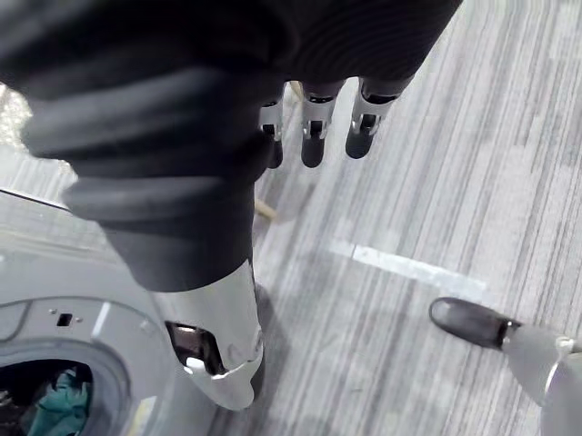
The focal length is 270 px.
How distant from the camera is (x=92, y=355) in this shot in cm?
38.6

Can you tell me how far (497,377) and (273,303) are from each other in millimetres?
462

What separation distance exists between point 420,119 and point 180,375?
76.0 cm

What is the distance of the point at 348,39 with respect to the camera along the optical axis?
61mm

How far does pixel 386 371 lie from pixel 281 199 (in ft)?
1.57

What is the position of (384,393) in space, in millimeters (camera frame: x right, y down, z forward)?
(196, 323, 535)

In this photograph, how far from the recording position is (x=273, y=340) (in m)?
0.67

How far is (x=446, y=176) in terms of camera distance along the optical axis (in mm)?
585

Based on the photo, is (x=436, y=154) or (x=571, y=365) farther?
(x=436, y=154)

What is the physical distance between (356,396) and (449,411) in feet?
0.54

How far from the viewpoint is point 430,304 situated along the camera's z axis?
54.1 centimetres

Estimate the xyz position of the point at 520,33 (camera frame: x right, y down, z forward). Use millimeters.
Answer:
(519, -431, 584)

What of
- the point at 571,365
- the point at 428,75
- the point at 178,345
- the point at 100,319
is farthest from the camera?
the point at 428,75

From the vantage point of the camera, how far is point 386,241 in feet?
1.99

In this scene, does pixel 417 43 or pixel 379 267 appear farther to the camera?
pixel 379 267

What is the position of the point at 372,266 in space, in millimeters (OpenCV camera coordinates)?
(197, 83, 607)

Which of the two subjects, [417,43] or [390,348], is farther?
[390,348]

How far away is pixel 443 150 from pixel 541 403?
47.7 cm

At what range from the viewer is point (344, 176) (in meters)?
0.69

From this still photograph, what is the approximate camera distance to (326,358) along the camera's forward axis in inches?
23.61

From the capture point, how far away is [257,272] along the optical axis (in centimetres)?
74.4

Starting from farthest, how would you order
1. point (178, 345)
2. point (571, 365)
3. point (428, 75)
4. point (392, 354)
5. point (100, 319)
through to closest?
point (428, 75) > point (392, 354) > point (100, 319) > point (571, 365) > point (178, 345)

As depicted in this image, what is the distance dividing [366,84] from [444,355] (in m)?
0.56
